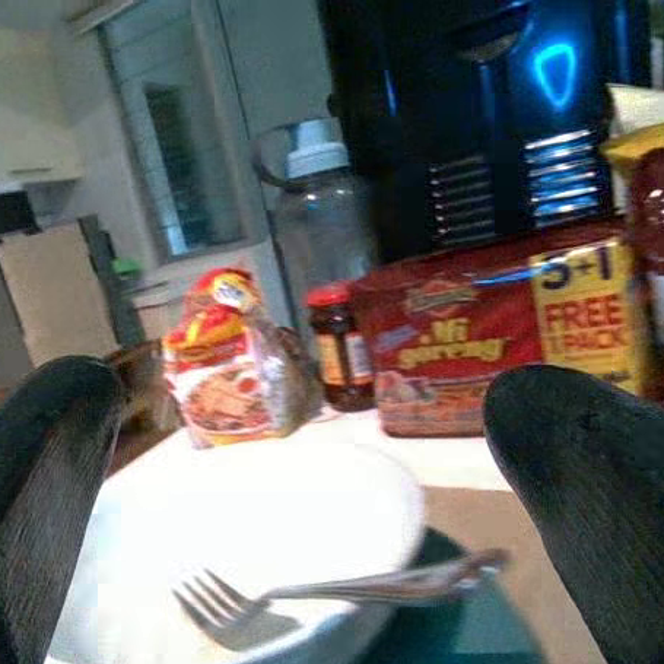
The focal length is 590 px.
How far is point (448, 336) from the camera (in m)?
0.390
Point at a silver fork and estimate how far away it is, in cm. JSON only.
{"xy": [218, 609], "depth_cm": 25.7}
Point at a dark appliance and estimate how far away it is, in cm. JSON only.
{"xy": [470, 102], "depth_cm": 52.9}
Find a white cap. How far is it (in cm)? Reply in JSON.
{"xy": [314, 153], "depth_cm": 53.0}
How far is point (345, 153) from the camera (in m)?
0.541
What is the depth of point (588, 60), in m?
0.474
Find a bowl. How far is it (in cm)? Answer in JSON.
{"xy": [269, 514], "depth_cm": 28.2}
